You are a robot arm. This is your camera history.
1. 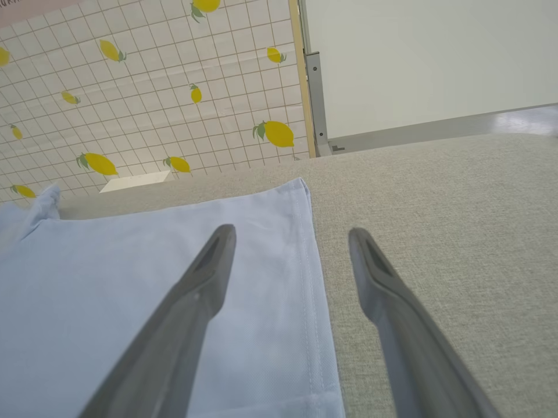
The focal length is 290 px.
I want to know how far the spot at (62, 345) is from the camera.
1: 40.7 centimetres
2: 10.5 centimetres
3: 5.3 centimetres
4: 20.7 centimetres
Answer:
4
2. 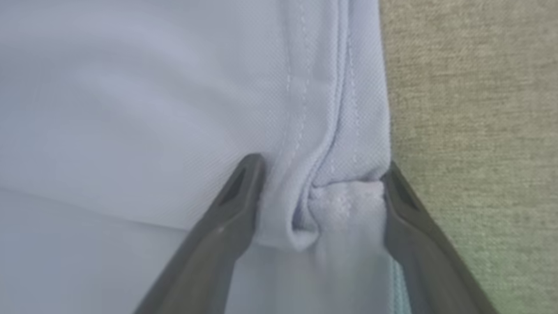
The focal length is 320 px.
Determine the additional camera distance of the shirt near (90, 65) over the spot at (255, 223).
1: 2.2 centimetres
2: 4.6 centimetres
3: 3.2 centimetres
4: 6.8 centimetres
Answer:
1
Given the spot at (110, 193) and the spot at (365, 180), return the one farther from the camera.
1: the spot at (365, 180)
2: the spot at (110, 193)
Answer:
2
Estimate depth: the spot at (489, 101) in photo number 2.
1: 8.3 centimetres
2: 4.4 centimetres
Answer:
1
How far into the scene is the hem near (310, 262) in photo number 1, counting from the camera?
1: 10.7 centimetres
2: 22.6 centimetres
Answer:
2
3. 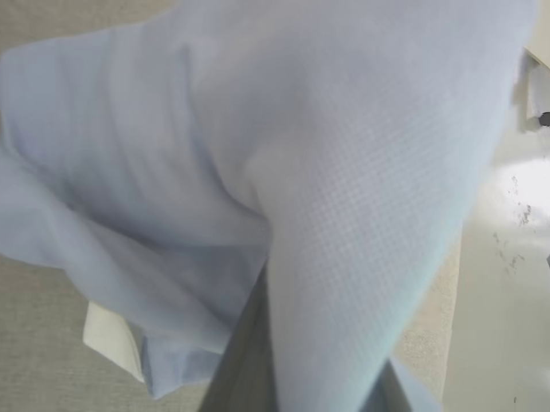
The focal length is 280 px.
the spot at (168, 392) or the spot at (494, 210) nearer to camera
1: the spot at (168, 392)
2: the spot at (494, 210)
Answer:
1
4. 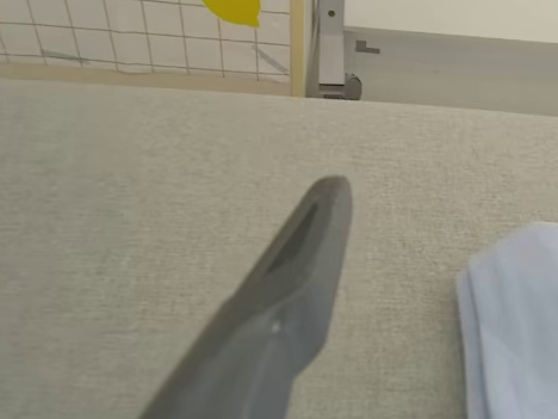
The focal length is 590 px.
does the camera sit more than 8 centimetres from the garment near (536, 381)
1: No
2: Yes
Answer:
2
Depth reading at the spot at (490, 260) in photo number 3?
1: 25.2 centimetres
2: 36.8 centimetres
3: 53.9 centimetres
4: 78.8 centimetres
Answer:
4
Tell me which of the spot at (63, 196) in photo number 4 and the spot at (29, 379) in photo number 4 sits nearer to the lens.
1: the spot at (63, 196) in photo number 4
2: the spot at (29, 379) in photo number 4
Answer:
2
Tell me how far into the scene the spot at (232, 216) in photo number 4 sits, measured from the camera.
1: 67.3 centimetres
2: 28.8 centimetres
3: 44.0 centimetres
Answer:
2
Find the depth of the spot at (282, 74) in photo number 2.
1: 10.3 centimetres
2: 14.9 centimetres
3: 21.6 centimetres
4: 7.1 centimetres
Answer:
1
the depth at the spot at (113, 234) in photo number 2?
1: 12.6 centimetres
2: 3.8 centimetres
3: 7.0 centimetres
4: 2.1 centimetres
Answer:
1
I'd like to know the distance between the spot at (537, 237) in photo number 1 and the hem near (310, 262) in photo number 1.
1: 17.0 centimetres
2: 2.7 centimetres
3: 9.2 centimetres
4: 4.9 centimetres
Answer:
1
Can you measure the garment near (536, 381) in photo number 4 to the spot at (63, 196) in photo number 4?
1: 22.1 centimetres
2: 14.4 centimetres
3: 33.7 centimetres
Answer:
1
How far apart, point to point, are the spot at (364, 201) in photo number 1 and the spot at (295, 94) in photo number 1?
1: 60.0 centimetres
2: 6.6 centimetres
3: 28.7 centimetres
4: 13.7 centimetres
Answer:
1
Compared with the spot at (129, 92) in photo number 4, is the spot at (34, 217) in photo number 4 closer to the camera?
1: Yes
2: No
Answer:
1
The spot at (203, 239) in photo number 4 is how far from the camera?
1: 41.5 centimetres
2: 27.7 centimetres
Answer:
2
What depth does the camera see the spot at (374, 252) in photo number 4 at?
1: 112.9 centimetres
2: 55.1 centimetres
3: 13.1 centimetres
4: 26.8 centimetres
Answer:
4
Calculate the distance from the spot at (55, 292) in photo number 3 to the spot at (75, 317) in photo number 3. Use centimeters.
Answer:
1.8 centimetres
